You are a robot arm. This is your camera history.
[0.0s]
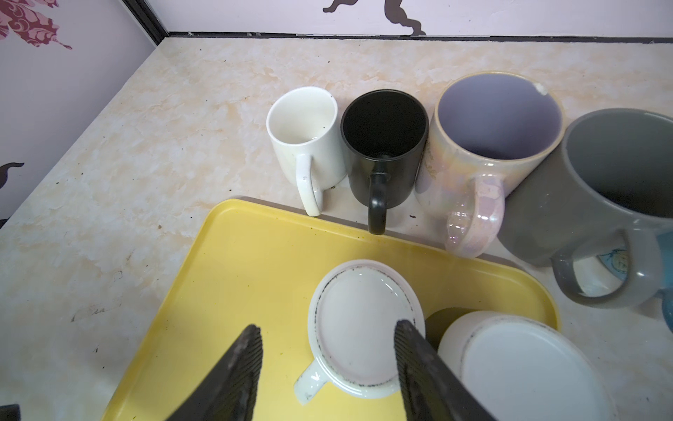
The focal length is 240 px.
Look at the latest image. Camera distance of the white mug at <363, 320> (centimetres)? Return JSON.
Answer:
{"answer_cm": 16.4}
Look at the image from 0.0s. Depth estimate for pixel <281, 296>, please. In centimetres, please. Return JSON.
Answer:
{"answer_cm": 26.0}
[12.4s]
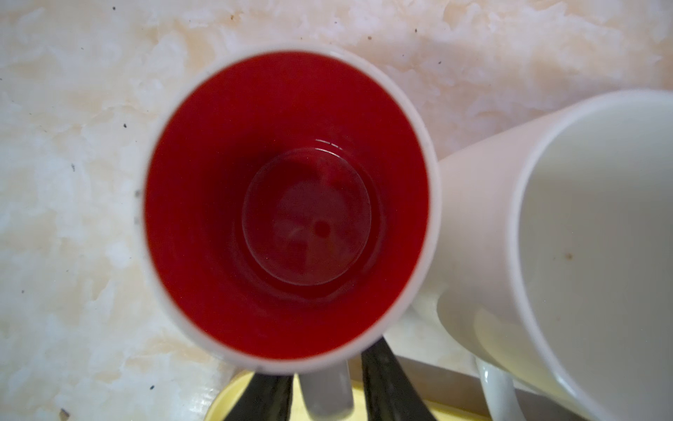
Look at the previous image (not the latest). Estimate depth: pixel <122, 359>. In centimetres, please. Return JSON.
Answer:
{"answer_cm": 26.6}
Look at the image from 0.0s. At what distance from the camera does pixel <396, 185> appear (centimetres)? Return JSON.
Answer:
{"answer_cm": 23.5}
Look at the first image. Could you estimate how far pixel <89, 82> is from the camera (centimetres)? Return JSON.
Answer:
{"answer_cm": 51.5}
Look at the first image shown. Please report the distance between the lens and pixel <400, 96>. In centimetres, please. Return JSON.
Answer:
{"answer_cm": 23.2}
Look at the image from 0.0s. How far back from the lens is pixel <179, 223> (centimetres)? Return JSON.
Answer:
{"answer_cm": 33.1}
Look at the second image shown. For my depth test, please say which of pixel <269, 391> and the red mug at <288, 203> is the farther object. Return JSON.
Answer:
{"answer": "red mug at <288, 203>"}
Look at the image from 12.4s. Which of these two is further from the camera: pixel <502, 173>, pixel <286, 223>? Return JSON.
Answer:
{"answer": "pixel <286, 223>"}
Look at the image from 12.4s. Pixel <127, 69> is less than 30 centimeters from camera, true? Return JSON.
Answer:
{"answer": true}
